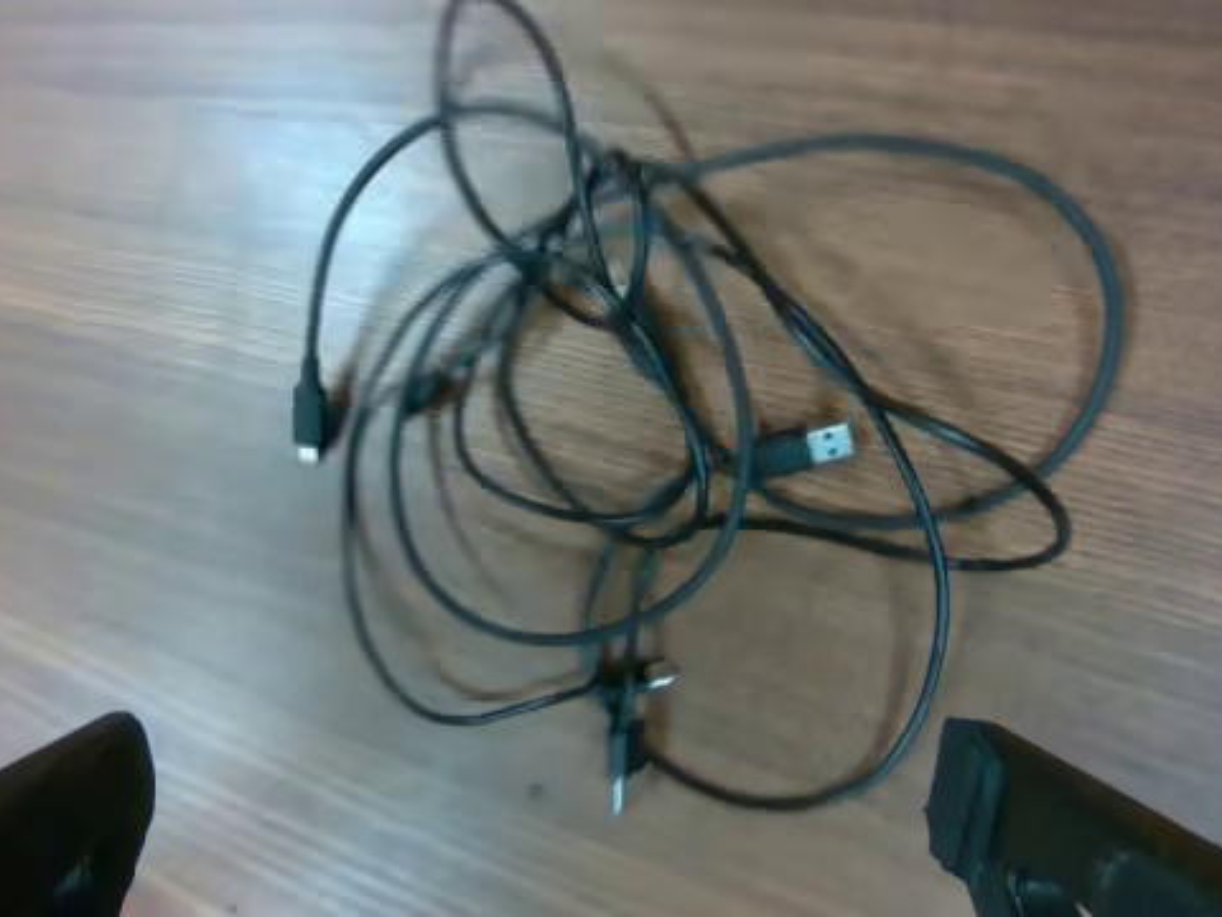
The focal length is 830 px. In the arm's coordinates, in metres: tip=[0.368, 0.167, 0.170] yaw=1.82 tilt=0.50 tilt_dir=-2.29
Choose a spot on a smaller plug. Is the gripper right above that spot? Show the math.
Smaller plug: pixel (306, 434)
Where the gripper would land: (721, 555)
Gap right in the picture ≈ -0.153 m
Gap up in the picture ≈ 0.038 m
Picture right, in the arm's axes = (cos(yaw), sin(yaw)) = (cos(1.82), sin(1.82)) = (-0.247, 0.969)
Picture up, in the arm's axes = (-sin(yaw), cos(yaw)) = (-0.969, -0.247)
Move = gap right × picture right + gap up × picture up = -0.153 × (-0.247, 0.969) + 0.038 × (-0.969, -0.247) = (0.001, -0.158) m
Target = tip + move = (0.368, 0.167) + (0.001, -0.158) = (0.369, 0.009) m
Length of the move = √(0.001² + (-0.158)²) = 0.158 m
Lined up (within 0.02 m)? 0.158 ≥ 0.02, so no
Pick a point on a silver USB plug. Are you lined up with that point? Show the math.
Silver USB plug: pixel (826, 449)
Where the gripper would land: (721, 555)
Gap right in the picture ≈ 0.031 m
Gap up in the picture ≈ 0.034 m
Picture right, in the arm's axes = (cos(yaw), sin(yaw)) = (cos(1.82), sin(1.82)) = (-0.247, 0.969)
Picture up, in the arm's axes = (-sin(yaw), cos(yaw)) = (-0.969, -0.247)
Move = gap right × picture right + gap up × picture up = 0.031 × (-0.247, 0.969) + 0.034 × (-0.969, -0.247) = (-0.041, 0.022) m
Target = tip + move = (0.368, 0.167) + (-0.041, 0.022) = (0.327, 0.189) m
Length of the move = √((-0.041)² + 0.022²) = 0.047 m
Lined up (within 0.02 m)? 0.047 ≥ 0.02, so no
